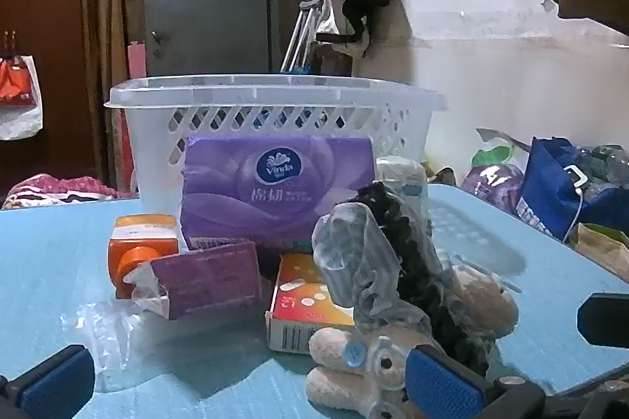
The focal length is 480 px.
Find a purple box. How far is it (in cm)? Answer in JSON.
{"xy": [206, 285], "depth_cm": 25.3}
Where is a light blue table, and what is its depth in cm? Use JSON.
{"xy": [2, 297], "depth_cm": 31.6}
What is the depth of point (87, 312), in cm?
28.2
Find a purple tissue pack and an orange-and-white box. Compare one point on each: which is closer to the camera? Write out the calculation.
Purple tissue pack: pixel (278, 188), depth ≈ 28.9 cm
Orange-and-white box: pixel (304, 307), depth ≈ 25.9 cm
Depths: 25.9 < 28.9
Closer: orange-and-white box
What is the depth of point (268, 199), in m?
0.29
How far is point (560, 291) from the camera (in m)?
0.32
